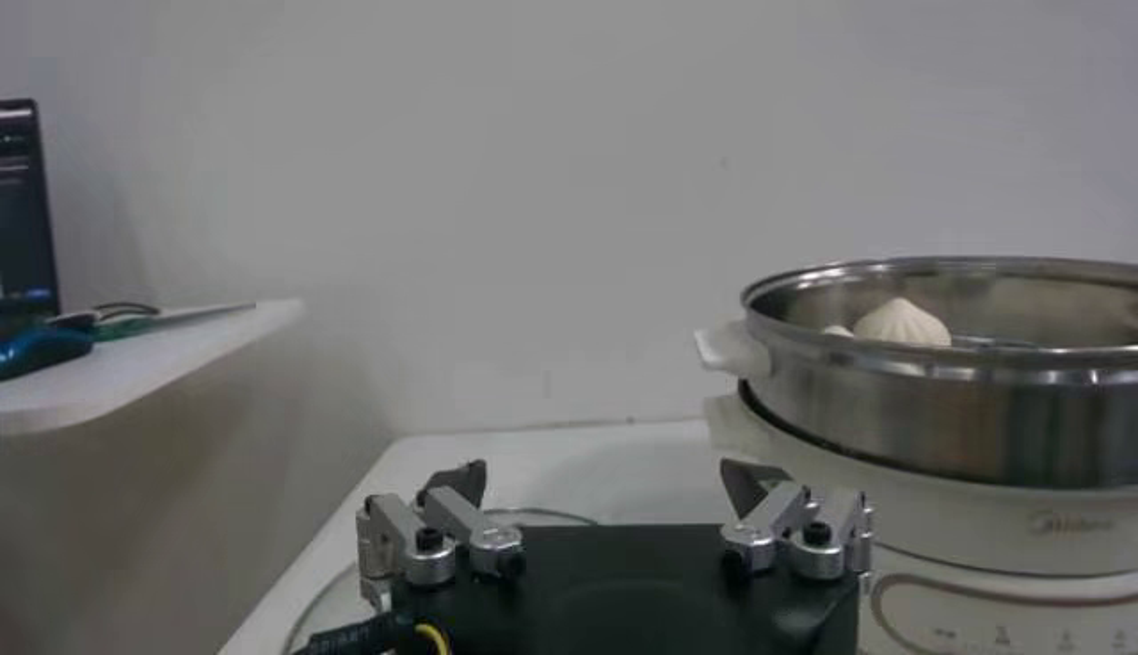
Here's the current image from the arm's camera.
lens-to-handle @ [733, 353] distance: 0.400 meters
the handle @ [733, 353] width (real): 0.043 meters
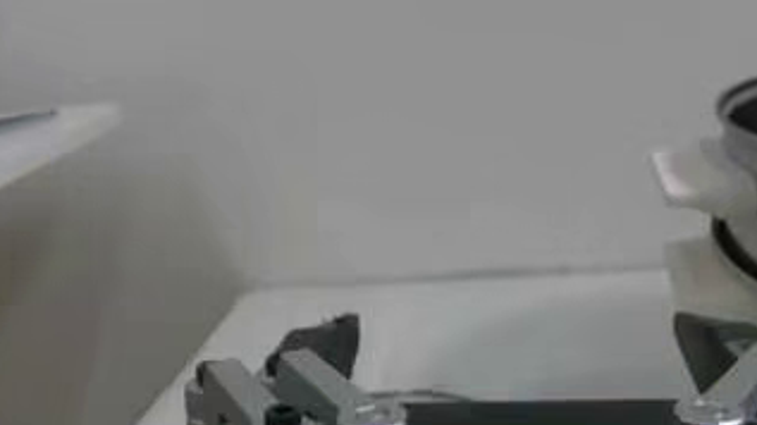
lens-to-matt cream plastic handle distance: 0.396 meters
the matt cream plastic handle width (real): 0.042 meters
